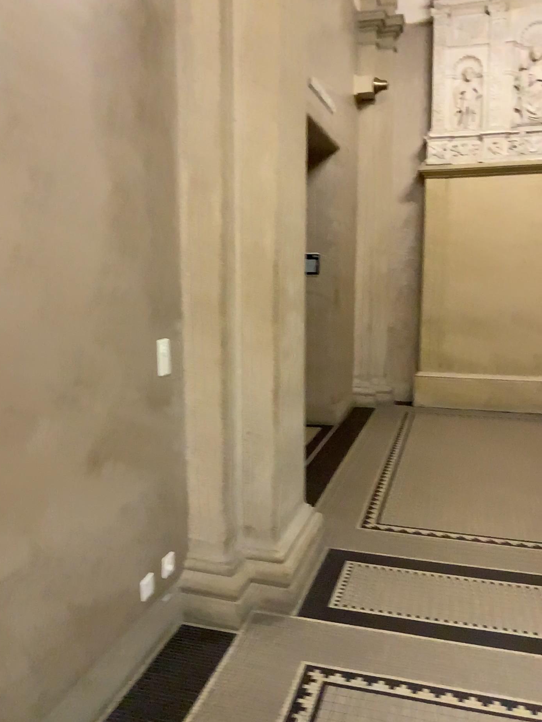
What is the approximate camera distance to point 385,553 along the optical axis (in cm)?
335

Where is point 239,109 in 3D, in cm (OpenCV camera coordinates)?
(-13, -106, 262)

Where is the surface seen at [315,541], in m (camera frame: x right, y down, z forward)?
(0.23, 0.94, 3.25)

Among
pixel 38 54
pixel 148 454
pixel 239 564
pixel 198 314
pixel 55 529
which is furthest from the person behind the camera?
pixel 239 564

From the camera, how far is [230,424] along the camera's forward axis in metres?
2.78

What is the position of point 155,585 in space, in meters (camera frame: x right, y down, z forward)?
(-0.46, 0.89, 2.49)

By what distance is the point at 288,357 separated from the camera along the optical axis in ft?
9.84

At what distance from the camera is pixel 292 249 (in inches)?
116

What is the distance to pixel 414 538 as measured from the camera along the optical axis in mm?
3524

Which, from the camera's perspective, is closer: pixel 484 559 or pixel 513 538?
pixel 484 559

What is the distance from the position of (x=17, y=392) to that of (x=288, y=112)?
1.82 meters

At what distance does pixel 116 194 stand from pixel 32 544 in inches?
44.7

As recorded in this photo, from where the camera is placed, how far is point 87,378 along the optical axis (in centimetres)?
197

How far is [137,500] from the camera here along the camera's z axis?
2320 mm

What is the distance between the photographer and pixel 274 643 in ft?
8.32

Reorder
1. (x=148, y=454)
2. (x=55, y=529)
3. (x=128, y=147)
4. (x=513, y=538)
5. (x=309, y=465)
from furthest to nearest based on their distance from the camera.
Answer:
(x=309, y=465) > (x=513, y=538) > (x=148, y=454) > (x=128, y=147) > (x=55, y=529)

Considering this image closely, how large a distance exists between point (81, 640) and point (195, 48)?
2.21 m

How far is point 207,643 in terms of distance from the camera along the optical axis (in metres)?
2.53

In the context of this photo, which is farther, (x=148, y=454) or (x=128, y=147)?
(x=148, y=454)

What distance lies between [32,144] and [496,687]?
2.34 metres

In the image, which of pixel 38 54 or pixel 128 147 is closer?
pixel 38 54

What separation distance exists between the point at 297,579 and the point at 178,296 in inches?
54.9

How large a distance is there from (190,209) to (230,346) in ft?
2.00
